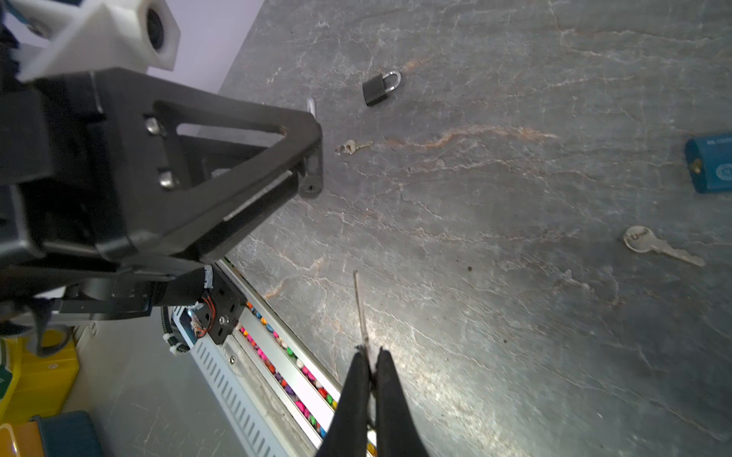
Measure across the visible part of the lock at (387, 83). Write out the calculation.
Actual span ≈ 5.2 cm
Opposite edges: (363, 96), (401, 77)
Apparent span = sqrt((401 - 363)^2 + (96 - 77)^2) = 42 px
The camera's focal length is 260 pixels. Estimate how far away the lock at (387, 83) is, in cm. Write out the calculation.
Depth = focal length * actual span / apparent span = 260 * 5.2 / 42 = 32.2 cm
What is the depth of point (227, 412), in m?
0.33
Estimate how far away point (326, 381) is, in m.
0.28
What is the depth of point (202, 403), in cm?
35.0
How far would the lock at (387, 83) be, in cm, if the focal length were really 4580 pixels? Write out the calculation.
Depth = focal length * actual span / apparent span = 4580 * 5.2 / 42 = 567.0 cm
